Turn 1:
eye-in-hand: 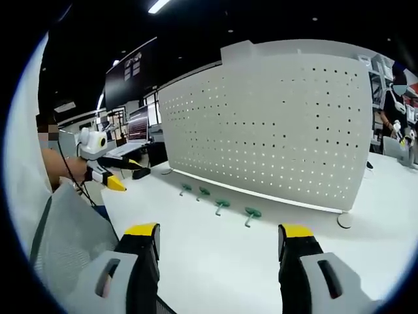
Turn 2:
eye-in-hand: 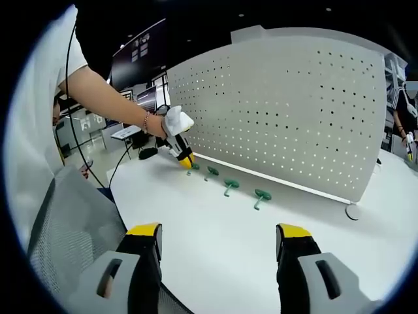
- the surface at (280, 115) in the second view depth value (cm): 28.1
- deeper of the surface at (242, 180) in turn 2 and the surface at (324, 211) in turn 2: surface at (242, 180) in turn 2
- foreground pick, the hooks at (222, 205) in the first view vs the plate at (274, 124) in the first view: plate
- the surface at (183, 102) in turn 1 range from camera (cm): 44.3
